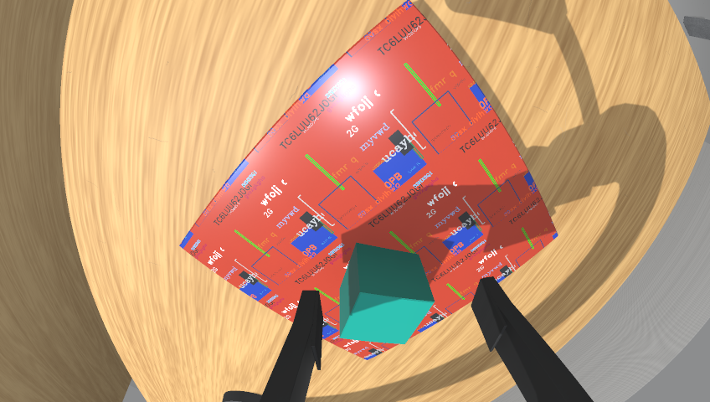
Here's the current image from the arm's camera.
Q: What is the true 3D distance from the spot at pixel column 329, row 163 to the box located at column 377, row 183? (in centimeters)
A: Somewhere around 2.6 centimeters.
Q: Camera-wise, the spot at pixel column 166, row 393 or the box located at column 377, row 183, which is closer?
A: The box located at column 377, row 183.
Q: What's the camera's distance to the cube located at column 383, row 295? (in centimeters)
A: The depth is 12.3 centimeters.
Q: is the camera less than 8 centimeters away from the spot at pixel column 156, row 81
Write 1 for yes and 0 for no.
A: 0
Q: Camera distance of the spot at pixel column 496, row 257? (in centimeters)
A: 16.7 centimeters, roughly.
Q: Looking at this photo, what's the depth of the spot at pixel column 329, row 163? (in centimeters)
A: 13.2 centimeters from the camera.
